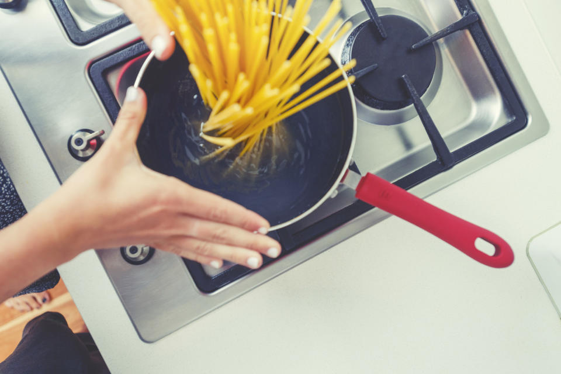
Checking: how far is the burner cap from my camera right now (centimetres)? No need to be exact.
=> 47 cm
Looking at this photo, what's the depth of the spot at pixel (45,176) (centimetres)? No need to be exact.
=> 46 cm
The burner cap at (390,61) and the spot at pixel (419,300): distance (centimetres)? No need to be exact.
=> 24 cm
